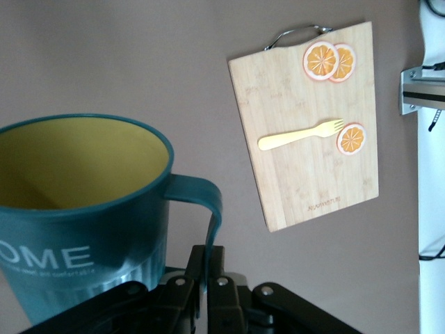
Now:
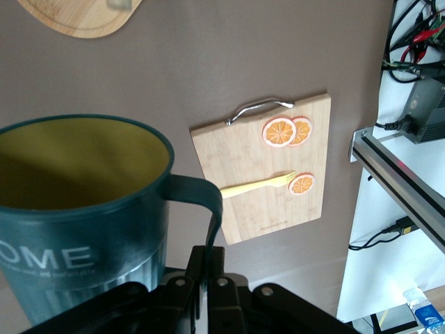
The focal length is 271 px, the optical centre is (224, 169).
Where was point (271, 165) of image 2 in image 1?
[315, 108]
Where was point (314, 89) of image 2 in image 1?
[352, 16]
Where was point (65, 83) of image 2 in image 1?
out of view
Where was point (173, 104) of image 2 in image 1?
[211, 26]
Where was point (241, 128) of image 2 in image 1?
[281, 54]
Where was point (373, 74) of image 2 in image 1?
[410, 1]
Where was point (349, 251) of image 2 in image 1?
[420, 264]
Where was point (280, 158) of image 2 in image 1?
[324, 99]
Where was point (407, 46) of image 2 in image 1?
out of view
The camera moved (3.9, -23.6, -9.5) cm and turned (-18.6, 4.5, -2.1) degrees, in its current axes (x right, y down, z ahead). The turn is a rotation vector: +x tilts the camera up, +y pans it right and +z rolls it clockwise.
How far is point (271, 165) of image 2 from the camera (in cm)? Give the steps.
Match in image 1: (315, 108)
Lens distortion: small
Without the rotation = (315, 108) rotated by (18.6, -4.5, 2.1) degrees = (306, 11)
Parallax in y = 11 - 165 = -154 px
Pixels from centre = 11 - 169 = -158 px
Depth = (focal length * move down - pixels from centre * move ahead) / parallax = (271 * (-23.6) - (-158) * (-9.5)) / (-154) = (-6395.6 - 1501) / (-154) = -7896.6 / (-154) = 51.3 cm
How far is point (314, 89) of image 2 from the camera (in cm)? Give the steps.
Match in image 1: (352, 16)
Lens distortion: small
Without the rotation = (352, 16) rotated by (18.6, -4.5, 2.1) degrees = (368, -115)
Parallax in y = -115 - 89 = -204 px
Pixels from centre = -115 - 169 = -284 px
Depth = (focal length * move down - pixels from centre * move ahead) / parallax = (271 * (-23.6) - (-284) * (-9.5)) / (-204) = (-6395.6 - 2698) / (-204) = -9093.6 / (-204) = 44.6 cm
